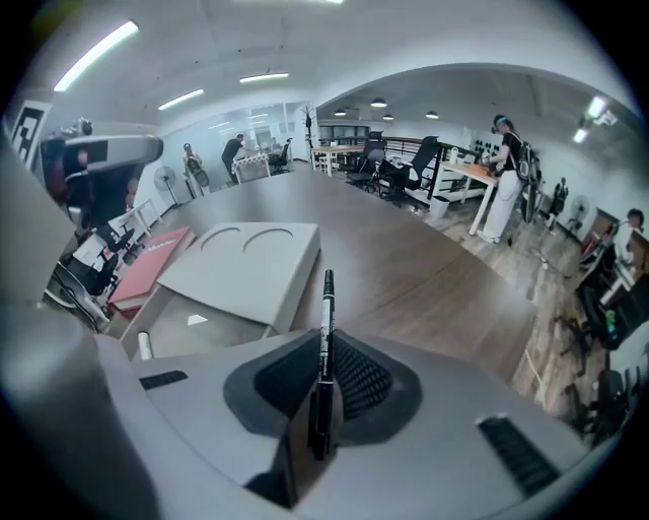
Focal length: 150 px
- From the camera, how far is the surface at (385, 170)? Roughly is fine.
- roughly 1.86 m
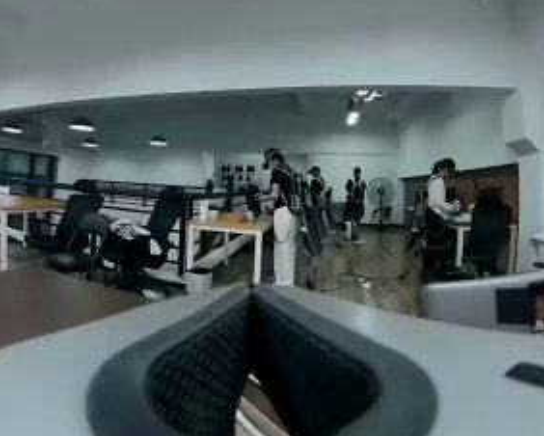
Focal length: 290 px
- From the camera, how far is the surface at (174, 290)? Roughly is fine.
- roughly 2.88 m
